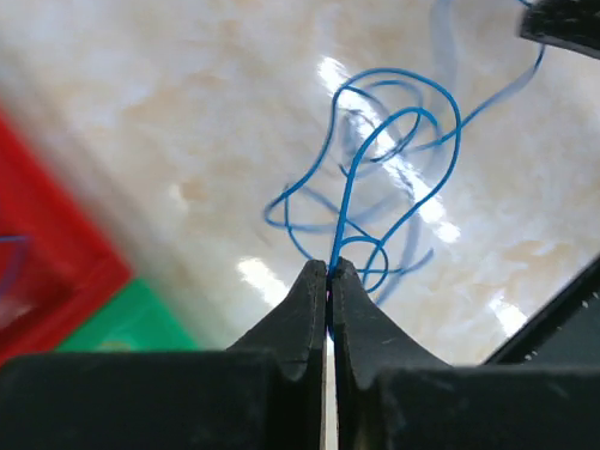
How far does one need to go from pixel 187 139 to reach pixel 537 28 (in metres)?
0.181

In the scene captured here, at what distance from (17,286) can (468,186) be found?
0.261 m

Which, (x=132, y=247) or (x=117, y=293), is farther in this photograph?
(x=132, y=247)

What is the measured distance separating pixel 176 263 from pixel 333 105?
4.94 inches

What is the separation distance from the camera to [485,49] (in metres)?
0.277

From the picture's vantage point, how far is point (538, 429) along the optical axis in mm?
30

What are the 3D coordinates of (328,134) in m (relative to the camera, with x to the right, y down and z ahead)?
(0.017, -0.052, 0.268)

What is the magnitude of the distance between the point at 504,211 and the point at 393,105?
10.2 cm

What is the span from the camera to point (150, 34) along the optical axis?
244 millimetres

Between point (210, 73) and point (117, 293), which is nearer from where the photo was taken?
point (117, 293)

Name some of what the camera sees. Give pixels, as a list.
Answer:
- blue cable [394,153]

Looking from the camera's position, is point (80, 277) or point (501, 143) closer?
point (80, 277)

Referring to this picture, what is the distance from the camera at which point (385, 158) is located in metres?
0.276

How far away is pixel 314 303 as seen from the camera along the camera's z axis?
10.5 centimetres

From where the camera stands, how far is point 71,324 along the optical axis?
20.0 cm

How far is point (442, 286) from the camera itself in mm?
296

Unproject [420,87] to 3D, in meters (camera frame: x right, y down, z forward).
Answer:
(0.072, -0.082, 0.273)

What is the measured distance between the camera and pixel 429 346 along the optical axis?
0.988 feet
